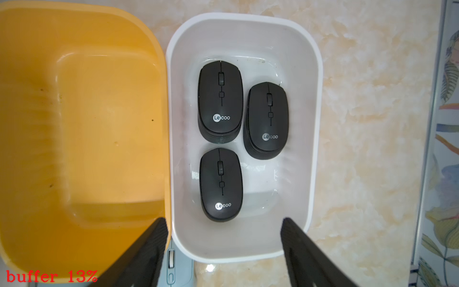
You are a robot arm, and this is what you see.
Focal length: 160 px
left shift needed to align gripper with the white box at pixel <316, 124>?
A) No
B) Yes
A
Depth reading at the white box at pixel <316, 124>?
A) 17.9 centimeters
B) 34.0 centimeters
A
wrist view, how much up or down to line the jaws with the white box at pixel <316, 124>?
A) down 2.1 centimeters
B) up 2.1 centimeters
B
